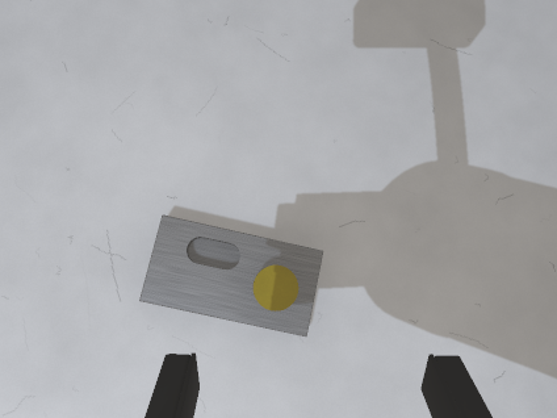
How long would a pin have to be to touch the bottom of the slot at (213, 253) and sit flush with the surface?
0.7 centimetres.
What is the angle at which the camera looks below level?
79 degrees.
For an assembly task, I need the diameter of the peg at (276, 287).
2.3 centimetres.
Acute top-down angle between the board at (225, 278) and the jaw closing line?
12 degrees.
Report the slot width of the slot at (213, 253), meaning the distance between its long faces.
1.4 centimetres.
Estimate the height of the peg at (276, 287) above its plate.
0.9 centimetres.
